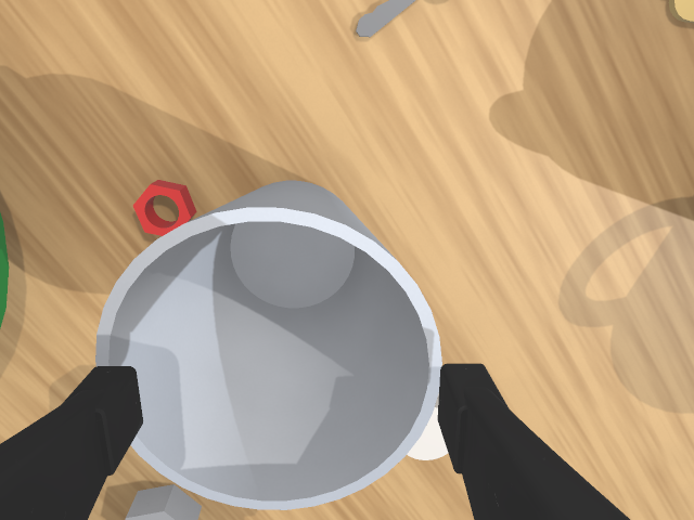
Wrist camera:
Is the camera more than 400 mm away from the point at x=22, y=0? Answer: no
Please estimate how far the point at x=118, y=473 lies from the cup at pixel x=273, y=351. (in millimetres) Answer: 124 mm
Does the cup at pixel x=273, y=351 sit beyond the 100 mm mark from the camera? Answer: yes
